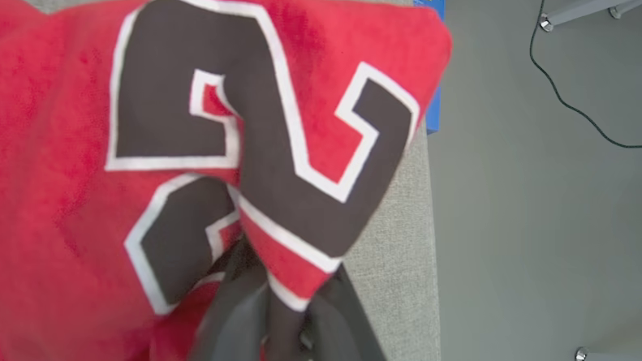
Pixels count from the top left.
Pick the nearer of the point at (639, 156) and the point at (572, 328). point at (572, 328)
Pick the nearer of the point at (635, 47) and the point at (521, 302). point at (521, 302)
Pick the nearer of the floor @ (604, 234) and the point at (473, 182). point at (473, 182)
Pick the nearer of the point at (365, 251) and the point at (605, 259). point at (365, 251)
